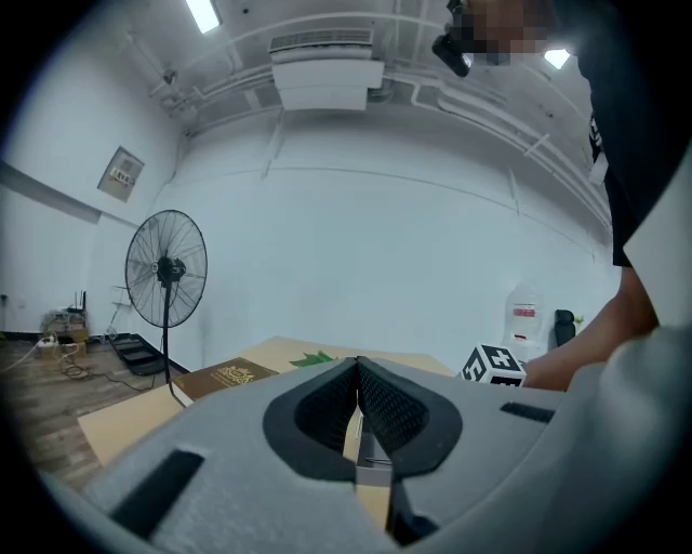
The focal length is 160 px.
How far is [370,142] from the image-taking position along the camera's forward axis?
1303 millimetres

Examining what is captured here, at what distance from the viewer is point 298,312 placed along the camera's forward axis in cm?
111.2

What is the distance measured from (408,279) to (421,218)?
51.2cm

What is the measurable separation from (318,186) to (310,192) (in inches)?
3.09

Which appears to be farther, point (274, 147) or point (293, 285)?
point (274, 147)

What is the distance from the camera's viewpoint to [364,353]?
90.9 cm

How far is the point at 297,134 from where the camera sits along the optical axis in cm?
133.2

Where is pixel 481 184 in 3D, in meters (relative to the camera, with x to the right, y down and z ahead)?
(1.331, -0.932, 1.248)

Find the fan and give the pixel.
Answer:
[165, 272]

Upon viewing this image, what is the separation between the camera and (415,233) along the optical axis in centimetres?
117.7

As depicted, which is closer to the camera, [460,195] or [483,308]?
[483,308]

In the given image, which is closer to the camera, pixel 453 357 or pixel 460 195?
pixel 453 357

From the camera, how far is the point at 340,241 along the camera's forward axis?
1171 millimetres

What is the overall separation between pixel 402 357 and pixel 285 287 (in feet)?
2.964

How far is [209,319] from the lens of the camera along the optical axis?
110.4 cm

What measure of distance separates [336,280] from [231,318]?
88.9cm

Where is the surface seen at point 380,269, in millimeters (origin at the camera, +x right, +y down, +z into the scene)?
(218, -50, 1145)

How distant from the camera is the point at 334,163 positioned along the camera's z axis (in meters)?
1.265
